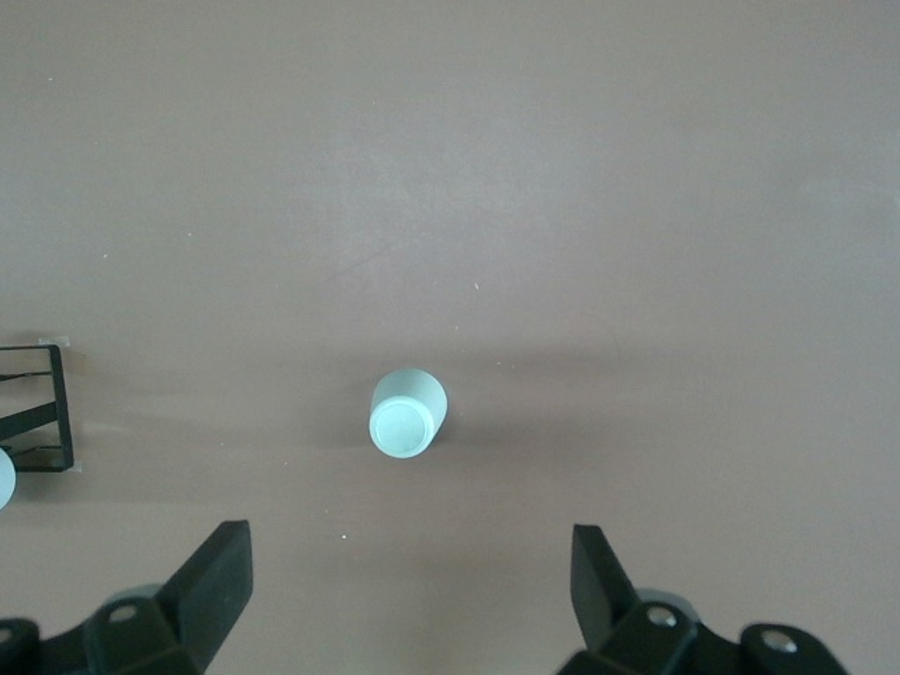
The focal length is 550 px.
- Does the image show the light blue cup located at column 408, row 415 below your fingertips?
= no
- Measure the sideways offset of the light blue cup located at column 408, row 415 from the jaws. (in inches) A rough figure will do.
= left by 1
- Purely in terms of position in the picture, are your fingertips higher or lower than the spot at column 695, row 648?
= higher
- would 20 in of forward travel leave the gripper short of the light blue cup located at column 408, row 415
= no
